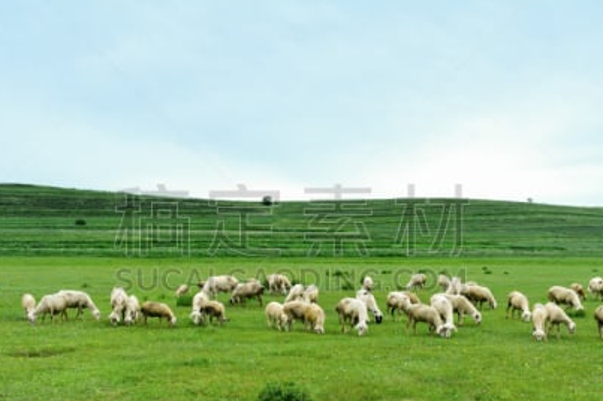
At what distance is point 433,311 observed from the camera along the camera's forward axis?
22211mm

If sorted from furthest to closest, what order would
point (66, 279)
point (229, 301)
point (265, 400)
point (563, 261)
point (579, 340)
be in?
point (563, 261), point (66, 279), point (229, 301), point (579, 340), point (265, 400)

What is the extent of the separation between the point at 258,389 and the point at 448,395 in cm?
426

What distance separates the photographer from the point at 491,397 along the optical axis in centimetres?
1283

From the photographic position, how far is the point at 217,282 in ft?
110

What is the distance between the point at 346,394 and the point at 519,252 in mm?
72177

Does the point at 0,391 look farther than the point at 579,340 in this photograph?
No

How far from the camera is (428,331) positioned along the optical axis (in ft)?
73.8

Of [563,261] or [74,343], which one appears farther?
[563,261]

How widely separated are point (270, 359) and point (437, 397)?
544 cm

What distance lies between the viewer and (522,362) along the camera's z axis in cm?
1640

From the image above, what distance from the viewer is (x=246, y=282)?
33.7 metres

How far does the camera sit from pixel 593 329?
23.0 m

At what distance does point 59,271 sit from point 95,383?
40332 mm

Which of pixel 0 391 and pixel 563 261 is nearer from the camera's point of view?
pixel 0 391

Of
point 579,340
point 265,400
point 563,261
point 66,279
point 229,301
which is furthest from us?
point 563,261

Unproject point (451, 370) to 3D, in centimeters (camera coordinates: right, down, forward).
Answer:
(391, 449, 1528)

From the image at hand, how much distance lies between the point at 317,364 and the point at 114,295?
39.0 feet

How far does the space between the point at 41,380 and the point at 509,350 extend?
13377 millimetres

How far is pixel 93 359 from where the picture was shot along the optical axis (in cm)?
1618

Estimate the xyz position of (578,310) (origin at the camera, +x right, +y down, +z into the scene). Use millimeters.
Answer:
(13085, 5280, 27908)

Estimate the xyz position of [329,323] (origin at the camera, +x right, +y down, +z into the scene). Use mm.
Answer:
(1190, 5290, 24742)

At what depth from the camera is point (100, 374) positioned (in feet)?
47.1
